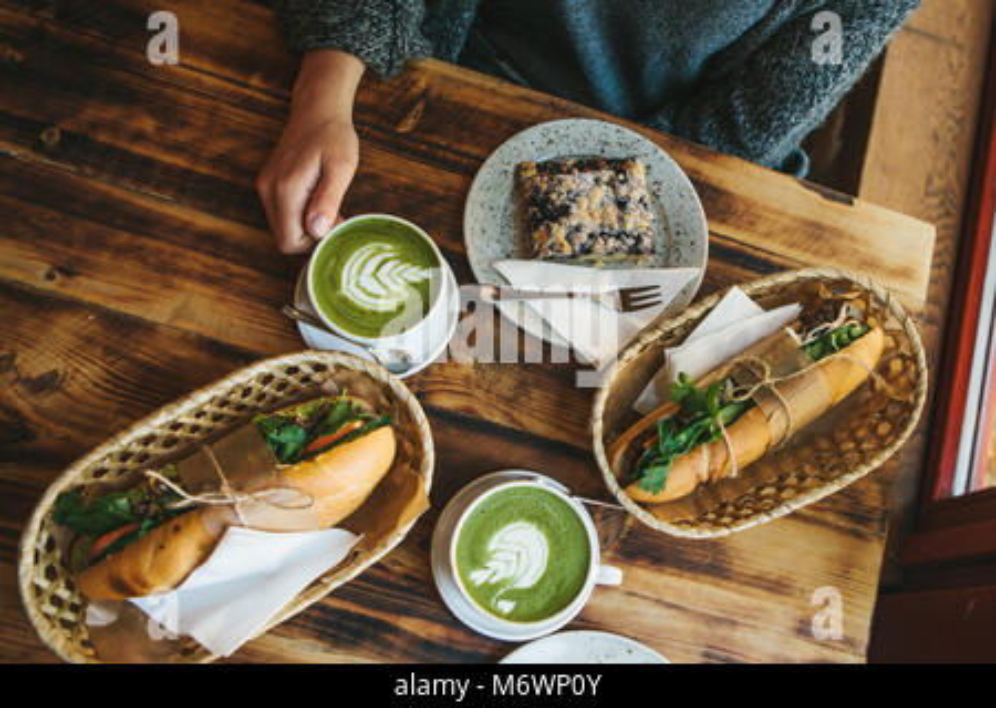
Which one is farther, camera-wise: the baguette bread near [213, 521] or the speckled ceramic plate near [581, 142]?
Answer:
the speckled ceramic plate
Estimate, in the real 3D scene, the distance from the white paper napkin near [246, 585] to the woven basket tray near [182, 441]. No need to be exact.
Answer:
116 mm
dist the spot at pixel [758, 310] to the sandwich in baguette near [187, 534]? No need to be exact.
Answer:
465 mm
